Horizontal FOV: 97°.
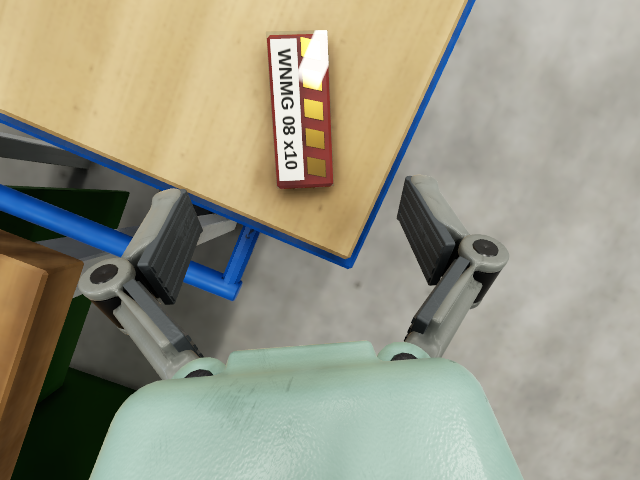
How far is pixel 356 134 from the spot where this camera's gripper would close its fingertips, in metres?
0.10

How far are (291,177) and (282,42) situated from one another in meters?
0.09

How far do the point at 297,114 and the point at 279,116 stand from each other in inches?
0.48

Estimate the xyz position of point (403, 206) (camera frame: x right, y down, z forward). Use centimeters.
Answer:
(3.9, -1.6, 13.3)

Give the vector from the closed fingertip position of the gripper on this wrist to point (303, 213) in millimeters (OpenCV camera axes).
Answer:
(-3, -3, 81)

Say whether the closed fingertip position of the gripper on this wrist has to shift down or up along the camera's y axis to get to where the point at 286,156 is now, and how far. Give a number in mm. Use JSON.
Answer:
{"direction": "up", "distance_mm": 40}

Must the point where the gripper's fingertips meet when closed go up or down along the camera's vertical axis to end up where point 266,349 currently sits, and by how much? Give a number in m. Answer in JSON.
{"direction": "down", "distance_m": 0.042}

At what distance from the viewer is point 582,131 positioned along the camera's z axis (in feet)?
3.94

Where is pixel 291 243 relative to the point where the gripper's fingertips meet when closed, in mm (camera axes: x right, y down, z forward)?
(-14, 21, 105)

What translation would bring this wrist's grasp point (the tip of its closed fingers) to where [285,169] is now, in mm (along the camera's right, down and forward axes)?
(-14, -31, 61)

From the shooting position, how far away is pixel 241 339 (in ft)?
4.14

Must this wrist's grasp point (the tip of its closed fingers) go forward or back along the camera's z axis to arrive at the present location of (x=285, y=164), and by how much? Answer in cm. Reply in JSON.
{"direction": "forward", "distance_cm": 6.1}

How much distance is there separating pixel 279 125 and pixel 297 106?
0.057 ft

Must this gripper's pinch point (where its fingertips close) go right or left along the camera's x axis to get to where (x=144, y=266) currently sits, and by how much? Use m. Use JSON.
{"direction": "left", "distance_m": 0.048}

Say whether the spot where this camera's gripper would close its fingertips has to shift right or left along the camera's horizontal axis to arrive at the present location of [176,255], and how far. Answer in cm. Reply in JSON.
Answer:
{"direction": "left", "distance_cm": 4.7}

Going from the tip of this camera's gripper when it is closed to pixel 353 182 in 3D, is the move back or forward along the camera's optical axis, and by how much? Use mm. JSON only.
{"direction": "forward", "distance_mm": 80}

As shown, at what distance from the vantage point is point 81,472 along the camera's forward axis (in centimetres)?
90.9

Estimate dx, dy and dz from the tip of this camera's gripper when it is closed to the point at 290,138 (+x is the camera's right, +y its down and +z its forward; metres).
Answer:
(-0.010, -0.051, 0.059)

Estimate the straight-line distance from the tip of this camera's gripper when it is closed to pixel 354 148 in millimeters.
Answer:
98

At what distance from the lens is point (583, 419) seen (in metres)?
1.40
